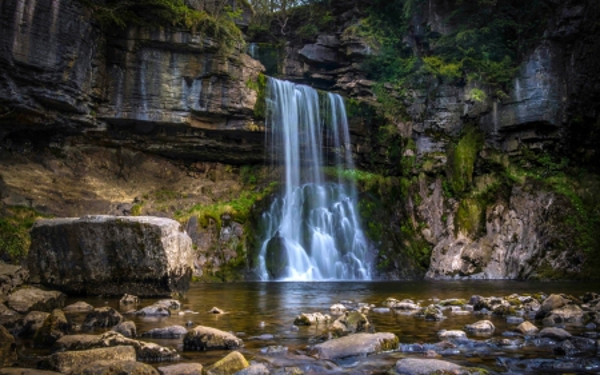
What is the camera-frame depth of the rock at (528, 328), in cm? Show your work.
Edge pixels: (515, 328), (538, 328)
Real span across the view ≈ 30.5 cm
Apparent span = 538 − 515 = 23 px
Focal length ≈ 490 px
Distance = focal length × real span ÷ apparent span = 490 × 30.5 ÷ 23 = 649.8 cm
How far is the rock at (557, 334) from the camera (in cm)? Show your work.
Edge pixels: (540, 330), (572, 336)
Real span across the view ≈ 39.8 cm
Apparent span = √((572 − 540)² + (336 − 330)²) = 33 px
Distance = focal length × real span ÷ apparent span = 490 × 39.8 ÷ 33 = 591.0 cm
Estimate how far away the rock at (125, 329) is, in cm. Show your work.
Edge pixels: (111, 329), (136, 329)
Real span across the view ≈ 32.1 cm
Apparent span = 136 − 111 = 25 px
Distance = focal length × real span ÷ apparent span = 490 × 32.1 ÷ 25 = 629.2 cm
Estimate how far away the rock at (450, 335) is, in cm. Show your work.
Edge pixels: (437, 333), (466, 334)
Real span across the view ≈ 37.1 cm
Apparent span = √((466 − 437)² + (334 − 333)²) = 29 px
Distance = focal length × real span ÷ apparent span = 490 × 37.1 ÷ 29 = 626.9 cm
